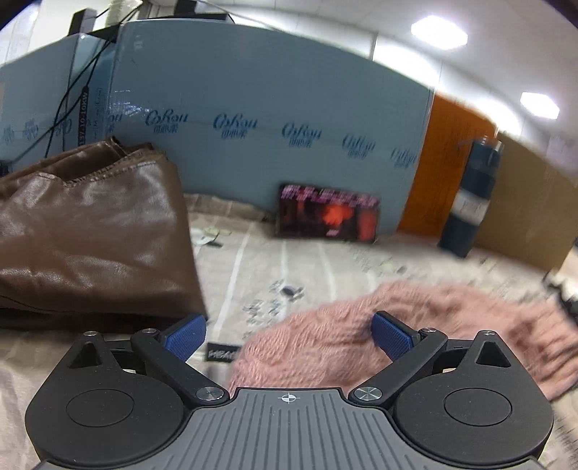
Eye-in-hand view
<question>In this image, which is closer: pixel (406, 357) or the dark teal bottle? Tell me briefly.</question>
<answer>Looks like pixel (406, 357).</answer>
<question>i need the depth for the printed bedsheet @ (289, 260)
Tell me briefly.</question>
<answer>28.6 centimetres.</answer>
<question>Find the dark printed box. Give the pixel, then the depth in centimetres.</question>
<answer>(328, 213), 36.3 centimetres</answer>
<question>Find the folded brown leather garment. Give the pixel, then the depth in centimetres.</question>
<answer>(90, 231), 15.9 centimetres</answer>
